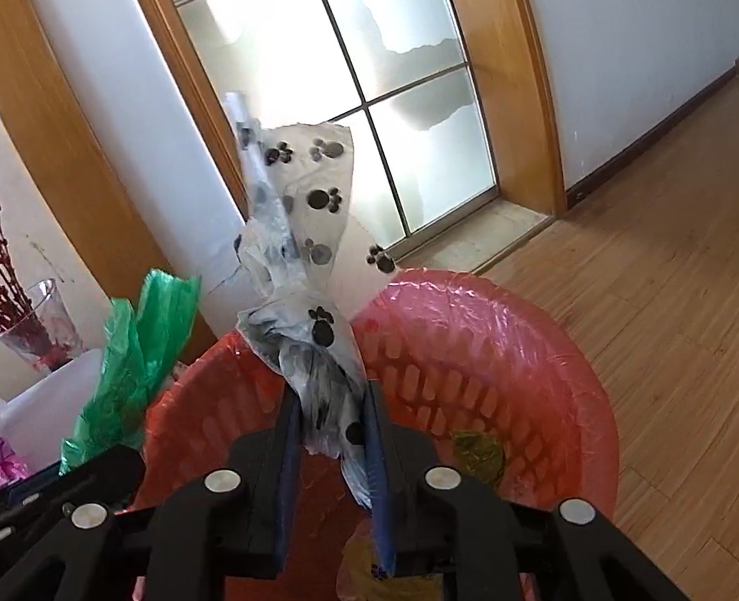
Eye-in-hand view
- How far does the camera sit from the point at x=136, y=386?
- 15.0 centimetres.
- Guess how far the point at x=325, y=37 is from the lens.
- 113.4 centimetres.
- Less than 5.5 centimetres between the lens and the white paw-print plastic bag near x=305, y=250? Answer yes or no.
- No.
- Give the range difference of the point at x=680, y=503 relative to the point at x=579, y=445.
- 47.0 centimetres.
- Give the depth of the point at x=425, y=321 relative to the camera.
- 31.7 centimetres.
